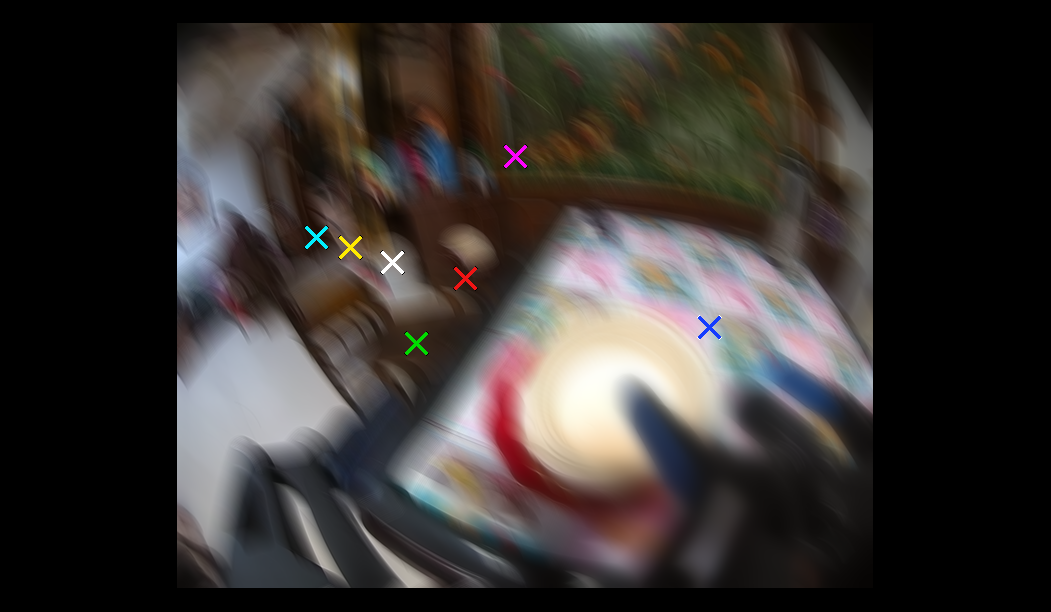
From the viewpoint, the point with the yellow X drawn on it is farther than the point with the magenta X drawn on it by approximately 1.8 m.
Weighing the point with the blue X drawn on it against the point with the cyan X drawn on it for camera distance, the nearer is the point with the blue X drawn on it.
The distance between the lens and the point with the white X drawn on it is 1.7 m.
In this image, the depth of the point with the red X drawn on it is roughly 1.1 m.
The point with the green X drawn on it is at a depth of 0.8 m.
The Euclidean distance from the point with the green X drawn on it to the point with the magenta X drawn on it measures 1.2 m.
